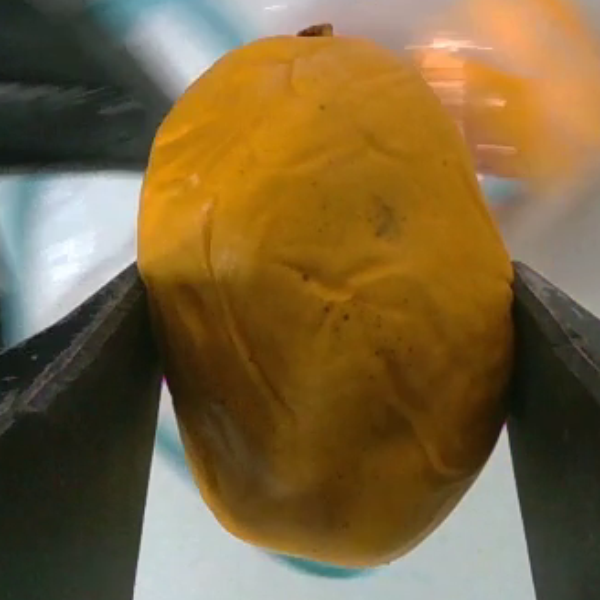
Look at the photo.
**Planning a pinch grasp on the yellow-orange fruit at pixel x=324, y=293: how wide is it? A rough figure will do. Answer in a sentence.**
To grasp the yellow-orange fruit at pixel x=324, y=293, the gripper must open about 5 centimeters.

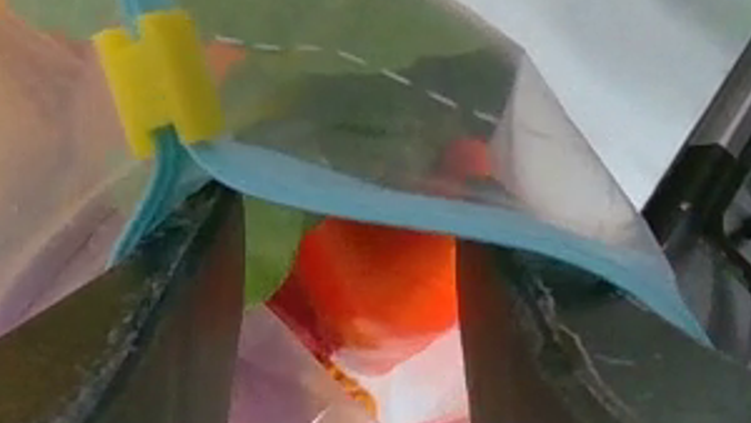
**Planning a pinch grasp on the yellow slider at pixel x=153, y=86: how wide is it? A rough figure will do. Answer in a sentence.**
To grasp the yellow slider at pixel x=153, y=86, the gripper must open about 1 centimeter.

